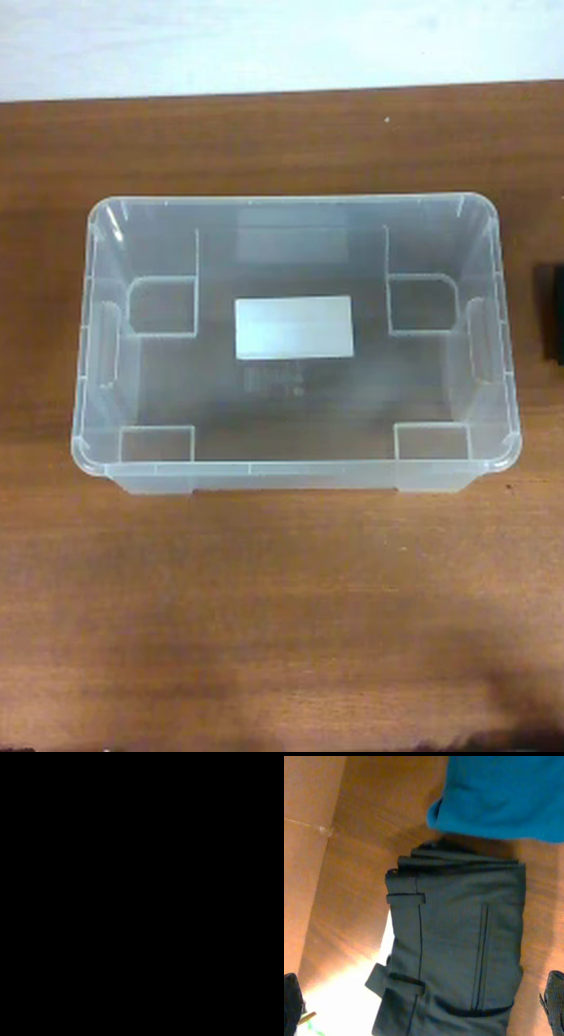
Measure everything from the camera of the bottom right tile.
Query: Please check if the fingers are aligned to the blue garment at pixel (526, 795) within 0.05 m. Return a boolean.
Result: false
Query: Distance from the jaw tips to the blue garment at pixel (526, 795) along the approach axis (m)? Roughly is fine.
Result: about 0.23 m
